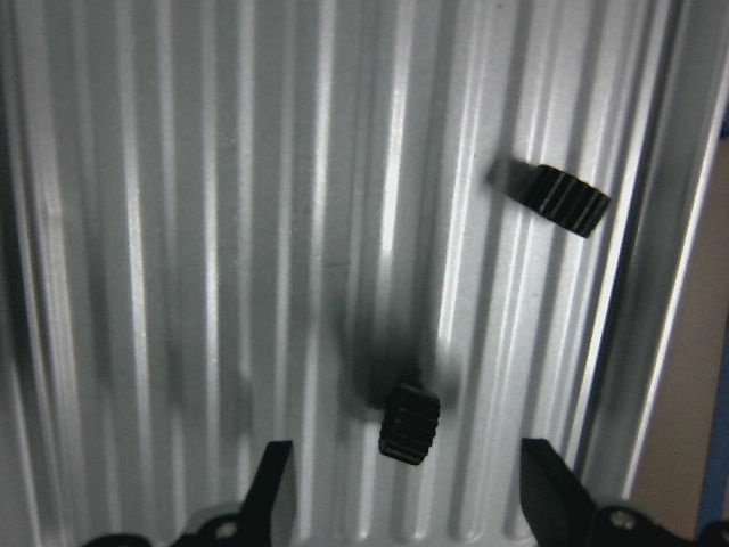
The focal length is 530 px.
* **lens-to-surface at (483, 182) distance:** 6 inches
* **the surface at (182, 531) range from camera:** 7 inches
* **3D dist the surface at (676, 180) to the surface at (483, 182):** 2 inches
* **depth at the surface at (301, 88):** 6 inches
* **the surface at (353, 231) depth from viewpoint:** 6 inches
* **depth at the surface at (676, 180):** 6 inches
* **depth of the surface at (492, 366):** 7 inches
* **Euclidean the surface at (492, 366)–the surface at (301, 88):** 4 inches
